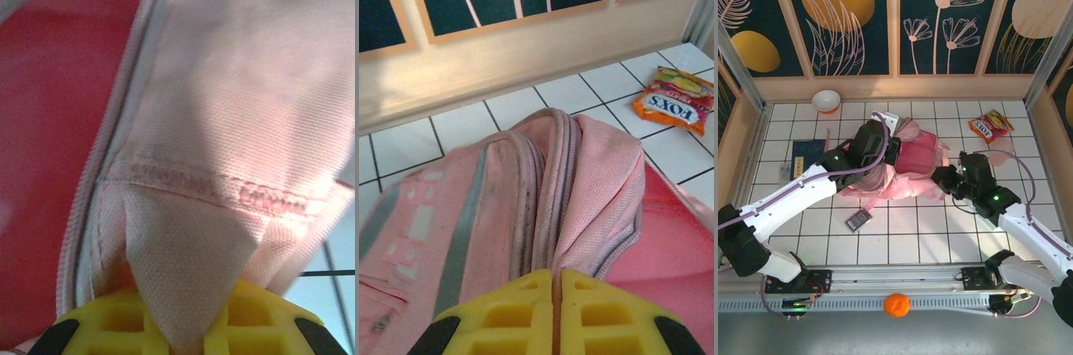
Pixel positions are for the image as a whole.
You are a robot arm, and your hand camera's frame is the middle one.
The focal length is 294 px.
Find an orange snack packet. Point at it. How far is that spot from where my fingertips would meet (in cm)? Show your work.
Where the fingertips would meet: pixel (553, 285), depth: about 9.4 cm
Orange snack packet: pixel (677, 100), depth: about 50.4 cm
Forward = object depth - fingertip depth = 50.4 - 9.4 = 41.0 cm
Right of the fingertips: about 22.2 cm
Down from the fingertips: about -17.1 cm
Total distance = sqrt(forward^2 + right^2 + down^2) = sqrt(41.0^2 + 22.2^2 + (-17.1)^2) = 49.7 cm
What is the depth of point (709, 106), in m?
0.513
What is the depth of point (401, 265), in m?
0.325
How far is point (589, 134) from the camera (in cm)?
13.4
